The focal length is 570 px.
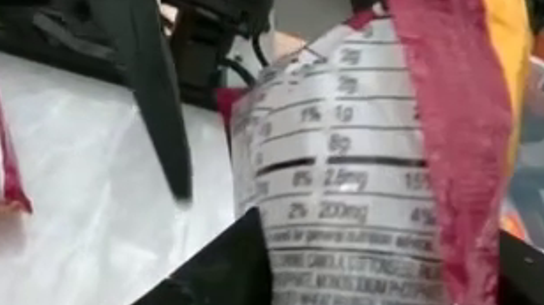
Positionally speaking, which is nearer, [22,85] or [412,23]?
[412,23]

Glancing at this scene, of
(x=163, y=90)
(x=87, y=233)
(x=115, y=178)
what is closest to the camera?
(x=163, y=90)

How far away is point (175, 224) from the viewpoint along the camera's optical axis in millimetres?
416

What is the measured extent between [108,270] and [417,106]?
0.33 meters

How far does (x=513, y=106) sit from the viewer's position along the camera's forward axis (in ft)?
0.27

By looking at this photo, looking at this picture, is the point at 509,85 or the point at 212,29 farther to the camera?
the point at 212,29

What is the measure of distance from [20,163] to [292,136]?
1.195 feet

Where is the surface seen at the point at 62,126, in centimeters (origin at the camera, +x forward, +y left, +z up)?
(44.7, 16.2, 2.1)

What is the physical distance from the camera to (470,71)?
0.266 feet

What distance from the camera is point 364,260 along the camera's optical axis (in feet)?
0.26

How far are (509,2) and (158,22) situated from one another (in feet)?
0.30

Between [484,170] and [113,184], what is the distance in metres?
0.38

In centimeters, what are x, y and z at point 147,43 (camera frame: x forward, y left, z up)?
(14.8, 3.2, 2.9)

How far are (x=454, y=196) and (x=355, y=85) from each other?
2.2cm

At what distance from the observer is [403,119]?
84 millimetres

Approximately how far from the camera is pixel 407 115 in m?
0.08

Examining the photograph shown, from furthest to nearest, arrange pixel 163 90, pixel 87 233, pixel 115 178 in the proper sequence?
pixel 115 178 → pixel 87 233 → pixel 163 90

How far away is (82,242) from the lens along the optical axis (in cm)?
37.8

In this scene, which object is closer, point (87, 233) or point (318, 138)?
point (318, 138)

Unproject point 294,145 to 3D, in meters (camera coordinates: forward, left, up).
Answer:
(0.089, -0.004, 0.001)

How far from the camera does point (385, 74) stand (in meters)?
0.09

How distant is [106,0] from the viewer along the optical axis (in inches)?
5.90
